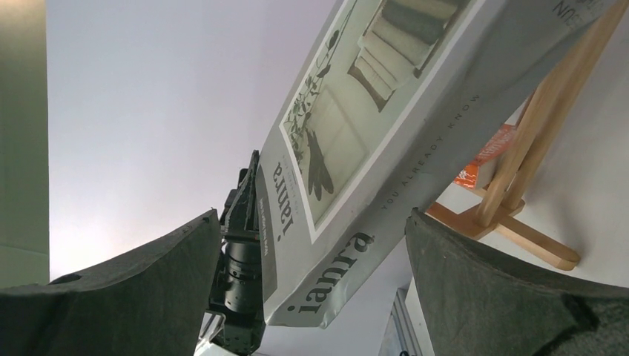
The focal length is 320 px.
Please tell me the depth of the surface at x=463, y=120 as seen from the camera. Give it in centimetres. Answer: 12.7
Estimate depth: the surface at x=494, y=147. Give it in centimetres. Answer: 30.3
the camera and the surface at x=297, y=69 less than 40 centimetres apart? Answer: no
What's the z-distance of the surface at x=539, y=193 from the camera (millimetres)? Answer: 364
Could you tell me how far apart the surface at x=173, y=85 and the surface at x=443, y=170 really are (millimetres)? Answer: 739
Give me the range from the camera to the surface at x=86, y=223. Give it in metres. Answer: 0.844
